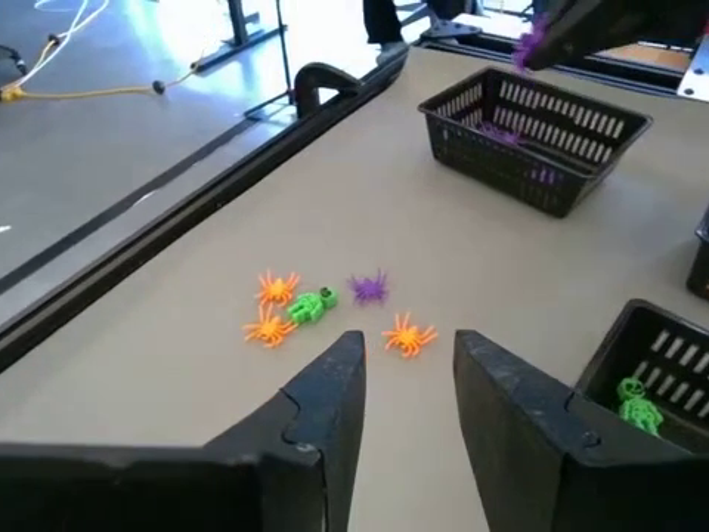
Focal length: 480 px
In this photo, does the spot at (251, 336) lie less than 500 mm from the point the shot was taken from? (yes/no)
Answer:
Yes.
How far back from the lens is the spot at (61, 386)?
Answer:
~278 mm.
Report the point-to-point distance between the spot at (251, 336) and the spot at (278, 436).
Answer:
~250 mm.
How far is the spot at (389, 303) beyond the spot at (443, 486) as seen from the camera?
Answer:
~85 mm.
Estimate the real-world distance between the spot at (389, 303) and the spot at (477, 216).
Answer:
~115 mm.
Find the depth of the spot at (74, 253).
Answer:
~1585 mm.
